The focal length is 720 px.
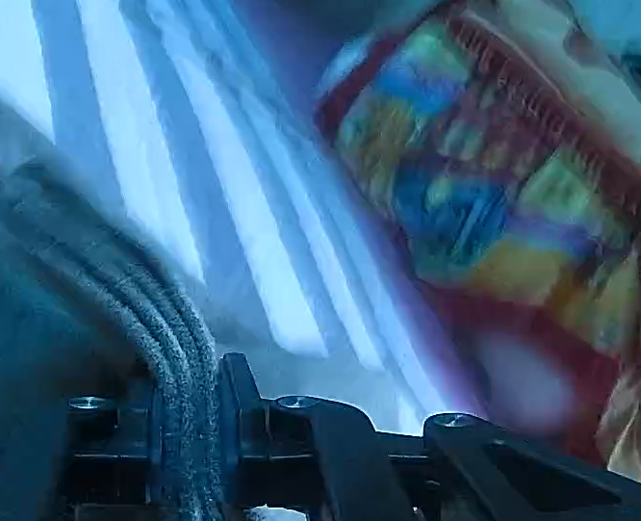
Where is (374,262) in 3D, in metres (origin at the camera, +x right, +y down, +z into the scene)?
(0.054, 0.002, 0.715)

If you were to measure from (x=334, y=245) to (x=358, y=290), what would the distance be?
0.145 ft

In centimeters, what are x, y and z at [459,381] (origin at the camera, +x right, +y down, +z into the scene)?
(14.5, 12.5, 73.0)

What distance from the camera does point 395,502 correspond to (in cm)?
8.1

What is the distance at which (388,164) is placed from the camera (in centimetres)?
94.5

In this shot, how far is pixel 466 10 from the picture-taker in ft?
3.326

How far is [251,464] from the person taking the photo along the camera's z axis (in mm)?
108

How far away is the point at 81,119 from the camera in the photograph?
349 millimetres

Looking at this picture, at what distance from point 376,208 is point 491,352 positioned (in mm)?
232

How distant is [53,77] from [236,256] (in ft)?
0.480

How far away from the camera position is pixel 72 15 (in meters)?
0.433

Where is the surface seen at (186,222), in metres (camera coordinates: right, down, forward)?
(-0.073, -0.020, 0.391)

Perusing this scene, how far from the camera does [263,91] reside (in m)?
0.750

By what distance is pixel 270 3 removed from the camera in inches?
52.95

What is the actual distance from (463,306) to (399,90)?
333mm

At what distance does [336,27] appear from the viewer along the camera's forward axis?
6.104 feet

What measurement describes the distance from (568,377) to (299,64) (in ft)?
2.088
